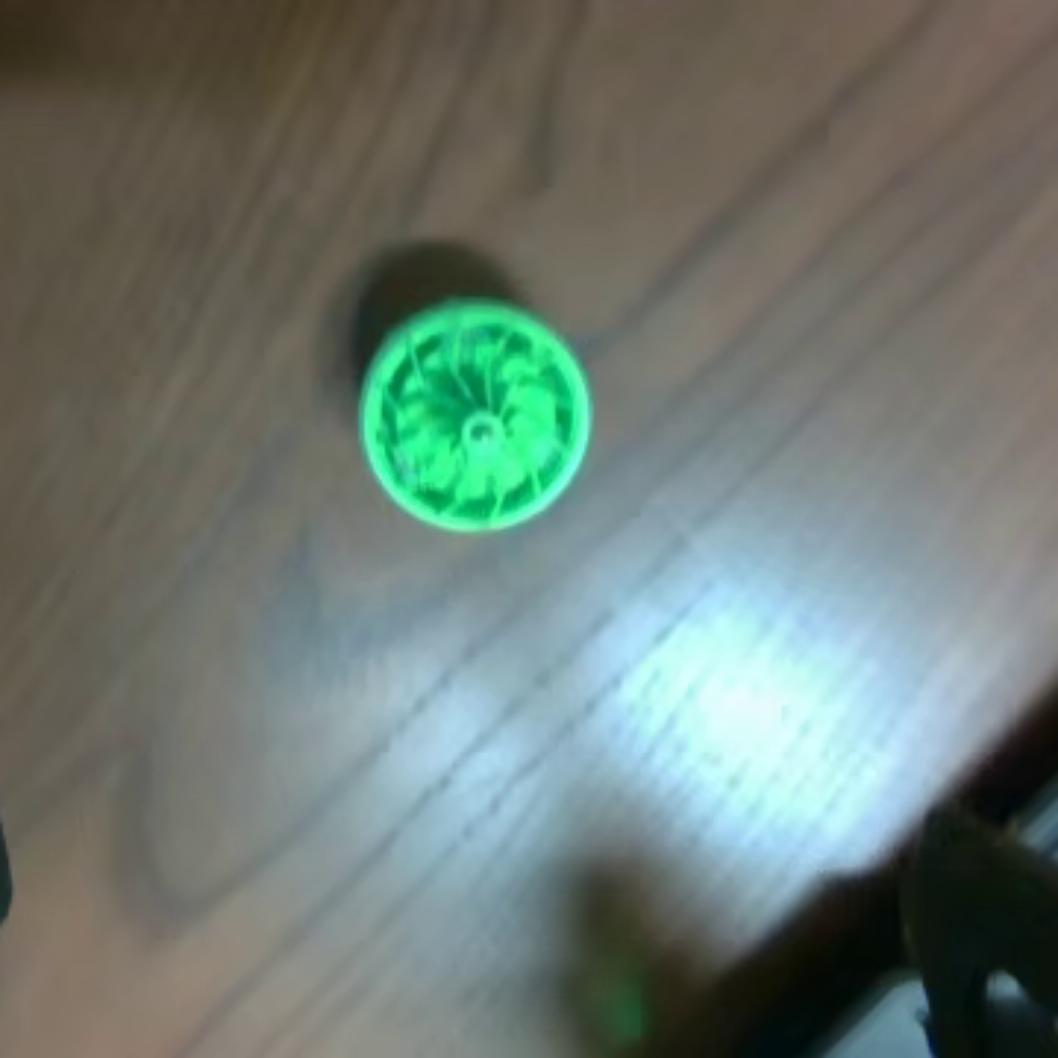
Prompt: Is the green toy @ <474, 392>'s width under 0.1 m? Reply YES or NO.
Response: YES

